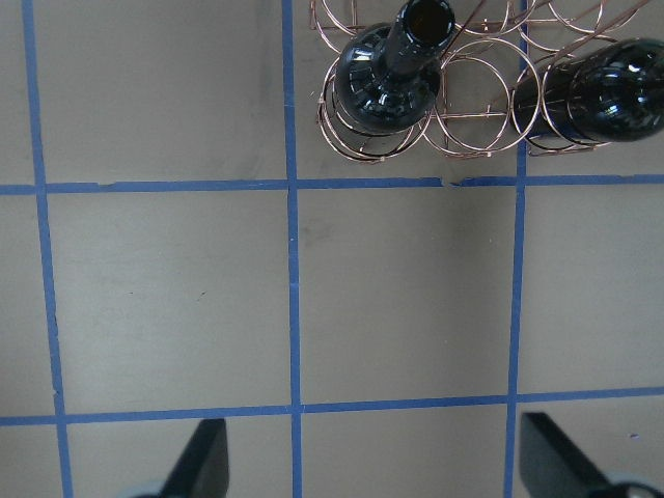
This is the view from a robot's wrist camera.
> Along the viewing direction, how far away is the spot at pixel (480, 46)? Use a full sentence.
The camera's distance to the spot at pixel (480, 46) comes out to 47.6 centimeters.
> Along the viewing direction, how far away is the spot at pixel (107, 379)? Use a full sentence.
The camera's distance to the spot at pixel (107, 379) comes out to 49.4 centimeters.
> Along the viewing direction, how far away is the spot at pixel (400, 175)? Use a full sentence.
The camera's distance to the spot at pixel (400, 175) comes out to 48.6 centimeters.
> Along the viewing direction, how far away is the spot at pixel (56, 44)? Use a full sentence.
The camera's distance to the spot at pixel (56, 44) comes out to 44.8 centimeters.
> Along the viewing direction, how far away is the spot at pixel (20, 51)? Use a full sentence.
The camera's distance to the spot at pixel (20, 51) comes out to 44.7 centimeters.
> Along the viewing direction, how far away is the spot at pixel (614, 388)? Use a full sentence.
The camera's distance to the spot at pixel (614, 388) comes out to 53.4 centimeters.
> Range to the spot at pixel (227, 276)? Use a full sentence.
Relative to the camera, the spot at pixel (227, 276) sits at a depth of 48.8 centimeters.
